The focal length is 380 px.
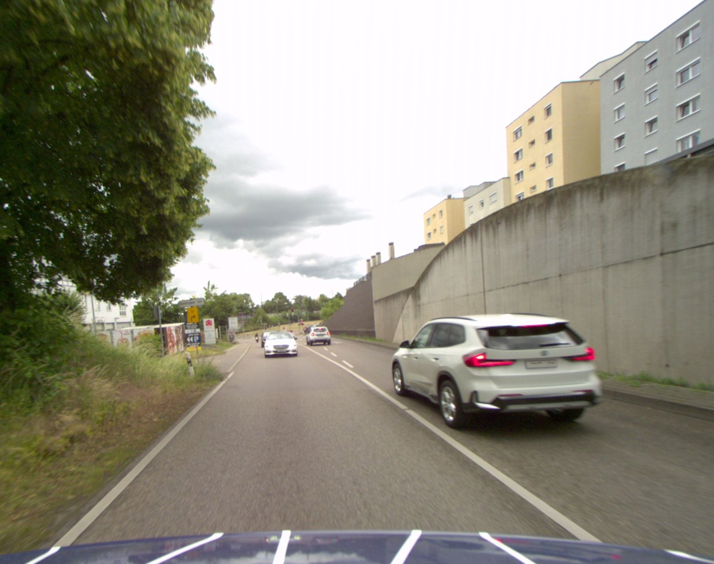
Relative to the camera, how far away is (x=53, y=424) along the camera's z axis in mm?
4801

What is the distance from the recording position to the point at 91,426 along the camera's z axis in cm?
498

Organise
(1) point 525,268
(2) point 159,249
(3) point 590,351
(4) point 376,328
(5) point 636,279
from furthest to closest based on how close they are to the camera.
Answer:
(4) point 376,328 → (1) point 525,268 → (5) point 636,279 → (2) point 159,249 → (3) point 590,351

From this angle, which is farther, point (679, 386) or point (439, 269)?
point (439, 269)

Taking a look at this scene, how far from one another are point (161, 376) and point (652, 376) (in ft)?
34.5

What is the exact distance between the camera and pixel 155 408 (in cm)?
704

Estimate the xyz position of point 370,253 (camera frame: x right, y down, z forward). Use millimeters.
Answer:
(1182, -3554, 52812)

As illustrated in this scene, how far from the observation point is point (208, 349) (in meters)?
29.7

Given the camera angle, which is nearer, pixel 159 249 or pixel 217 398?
pixel 159 249

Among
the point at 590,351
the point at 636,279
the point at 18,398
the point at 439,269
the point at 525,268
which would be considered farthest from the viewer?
the point at 439,269

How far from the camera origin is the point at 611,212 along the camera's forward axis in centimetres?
909

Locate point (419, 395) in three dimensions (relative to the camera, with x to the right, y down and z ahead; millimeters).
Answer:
(1160, 2237, 7658)

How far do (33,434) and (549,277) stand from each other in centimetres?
1124

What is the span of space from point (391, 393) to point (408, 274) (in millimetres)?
25397

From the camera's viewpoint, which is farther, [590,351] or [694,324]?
[694,324]

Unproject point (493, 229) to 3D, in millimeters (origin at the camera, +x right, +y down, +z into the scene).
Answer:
(4110, -1542, 13558)

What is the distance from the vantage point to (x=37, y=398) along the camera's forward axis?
5218 millimetres

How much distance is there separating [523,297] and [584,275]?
2.38 m

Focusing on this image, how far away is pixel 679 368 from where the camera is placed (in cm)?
755

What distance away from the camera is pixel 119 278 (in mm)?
7544

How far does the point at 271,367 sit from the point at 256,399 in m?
7.54

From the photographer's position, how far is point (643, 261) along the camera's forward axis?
27.2ft

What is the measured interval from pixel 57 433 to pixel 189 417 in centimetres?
272
